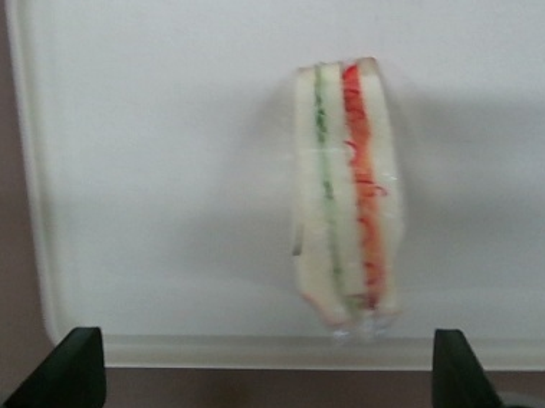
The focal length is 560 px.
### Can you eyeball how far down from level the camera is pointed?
68 degrees

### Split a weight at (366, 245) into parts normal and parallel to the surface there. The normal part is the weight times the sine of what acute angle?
57 degrees

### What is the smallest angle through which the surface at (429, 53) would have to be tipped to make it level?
0 degrees

